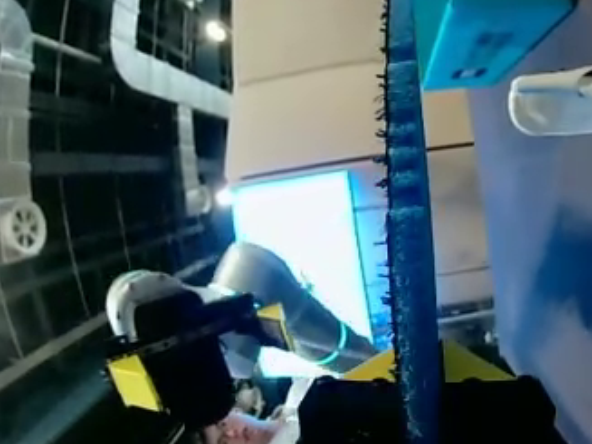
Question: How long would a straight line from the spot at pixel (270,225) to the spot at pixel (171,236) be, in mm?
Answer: 4270 millimeters

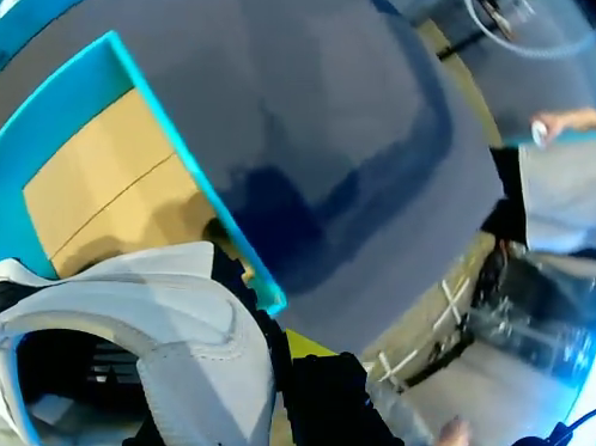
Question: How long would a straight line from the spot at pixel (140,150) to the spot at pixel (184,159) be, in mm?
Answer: 171 millimeters

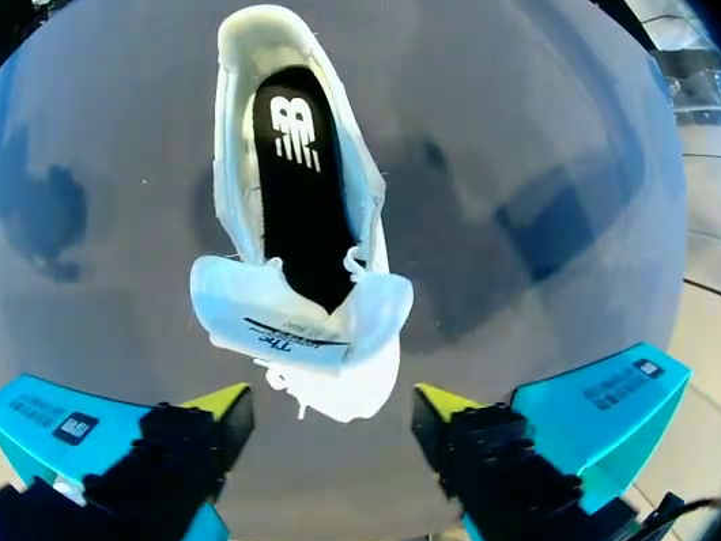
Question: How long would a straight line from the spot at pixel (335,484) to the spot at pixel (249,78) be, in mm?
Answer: 409 millimeters

